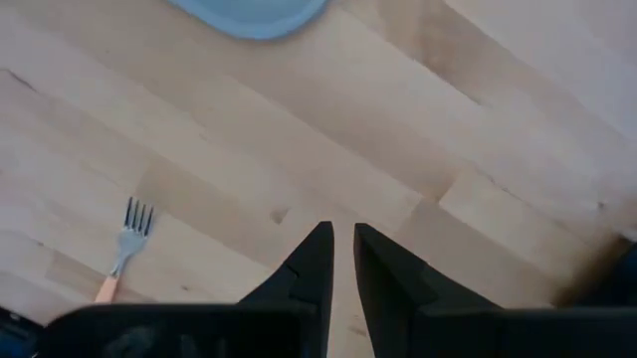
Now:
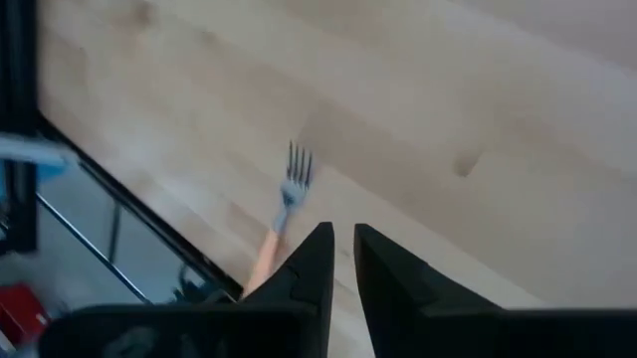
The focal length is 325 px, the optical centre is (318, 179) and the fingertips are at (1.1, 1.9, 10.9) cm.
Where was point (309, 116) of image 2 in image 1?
[147, 174]
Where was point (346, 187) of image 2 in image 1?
[186, 233]
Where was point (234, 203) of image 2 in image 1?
[59, 253]
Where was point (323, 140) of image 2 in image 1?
[160, 193]
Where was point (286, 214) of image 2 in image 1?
[124, 259]
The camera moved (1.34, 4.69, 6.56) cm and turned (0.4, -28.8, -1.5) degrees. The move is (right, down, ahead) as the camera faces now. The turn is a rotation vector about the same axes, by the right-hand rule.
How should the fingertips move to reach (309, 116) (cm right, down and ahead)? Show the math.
Same point in image 1: (147, 174)
Lens distortion: small
Corrected for the turn = (147, 174) rotated by (-0.4, 28.8, 1.5) degrees = (324, 175)
Shift in y = 175 - 116 = 59 px
Pixels from centre = 175 - 179 = -4 px
Depth = (focal length * move down - pixels from centre * move ahead) / shift = (325 * 4.69 - (-4) * 6.56) / 59 = (1524.25 - (-26.24)) / 59 = 1550.49 / 59 = 26.3 cm
Right of the camera = (x - centre x) * depth / focal length = (309 - 318) * 26.3 / 325 = -0.7 cm
Down from the camera = (y - centre y) * depth / focal length = (116 - 179) * 26.3 / 325 = -5.1 cm
Offset = (right, down, depth) - fingertips = (-0.7, -5.1, 26.3) - (1.1, 1.9, 10.9) = (-1.8, -7.0, 15.4) cm
Would the fingertips close on that exact spot? no
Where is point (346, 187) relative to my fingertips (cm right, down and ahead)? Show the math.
Same point in image 1: (186, 233)
Lens distortion: small
Corrected for the turn = (186, 233) rotated by (-0.4, 28.8, 1.5) degrees = (355, 230)
Shift in y = 230 - 187 = 43 px
Pixels from centre = 230 - 179 = 51 px
Depth = (focal length * move down - pixels from centre * move ahead) / shift = (325 * 4.69 - 51 * 6.56) / 43 = (1524.25 - 334.56) / 43 = 1189.69 / 43 = 27.7 cm
Right of the camera = (x - centre x) * depth / focal length = (346 - 318) * 27.7 / 325 = 2.4 cm
Down from the camera = (y - centre y) * depth / focal length = (187 - 179) * 27.7 / 325 = 0.7 cm
Offset = (right, down, depth) - fingertips = (2.4, 0.7, 27.7) - (1.1, 1.9, 10.9) = (1.3, -1.2, 16.8) cm
Would the fingertips close on that exact spot? no
